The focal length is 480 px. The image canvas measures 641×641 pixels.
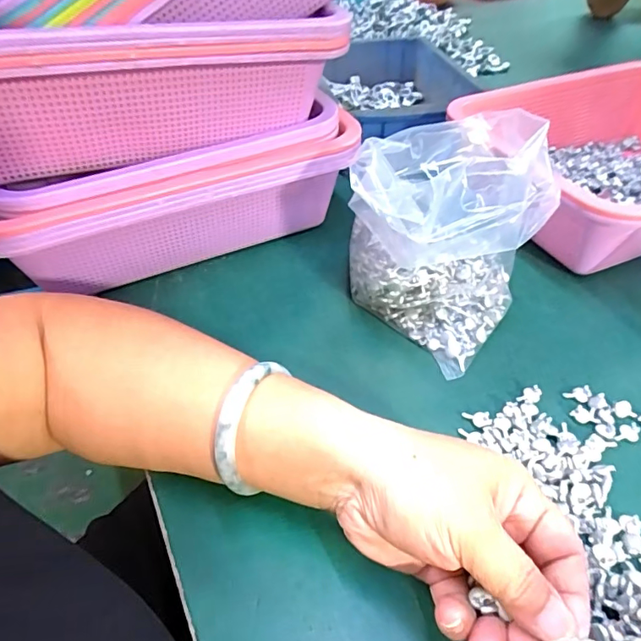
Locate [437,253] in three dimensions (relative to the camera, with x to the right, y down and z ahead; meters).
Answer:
(0.073, -0.042, 0.303)

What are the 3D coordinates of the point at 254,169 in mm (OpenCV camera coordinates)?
(-49, -112, 360)

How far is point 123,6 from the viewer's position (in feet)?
0.890

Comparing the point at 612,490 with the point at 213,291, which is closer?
the point at 612,490

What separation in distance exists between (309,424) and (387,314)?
16.7 cm

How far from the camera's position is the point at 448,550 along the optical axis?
188mm

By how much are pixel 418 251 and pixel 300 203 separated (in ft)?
0.479

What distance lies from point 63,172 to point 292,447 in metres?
0.244

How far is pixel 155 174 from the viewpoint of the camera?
336 millimetres

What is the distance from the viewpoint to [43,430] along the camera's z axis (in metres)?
0.267

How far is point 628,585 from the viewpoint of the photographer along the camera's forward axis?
0.229 metres

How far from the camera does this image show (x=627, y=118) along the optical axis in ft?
1.810

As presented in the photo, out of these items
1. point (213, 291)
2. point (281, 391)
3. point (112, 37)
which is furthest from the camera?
point (213, 291)

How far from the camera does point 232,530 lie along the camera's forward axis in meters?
0.263

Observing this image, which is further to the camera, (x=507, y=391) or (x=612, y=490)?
(x=507, y=391)

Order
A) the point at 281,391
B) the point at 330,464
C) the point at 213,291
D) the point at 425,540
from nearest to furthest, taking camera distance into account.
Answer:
the point at 425,540
the point at 330,464
the point at 281,391
the point at 213,291

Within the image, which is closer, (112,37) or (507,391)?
(112,37)

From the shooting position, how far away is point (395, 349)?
354mm

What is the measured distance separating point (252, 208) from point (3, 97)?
0.169 m

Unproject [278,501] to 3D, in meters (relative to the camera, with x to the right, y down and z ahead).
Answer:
(-0.024, 0.102, 0.272)

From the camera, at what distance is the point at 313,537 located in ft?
0.849

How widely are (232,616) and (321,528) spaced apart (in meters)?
0.060

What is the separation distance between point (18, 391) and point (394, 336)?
0.241 m
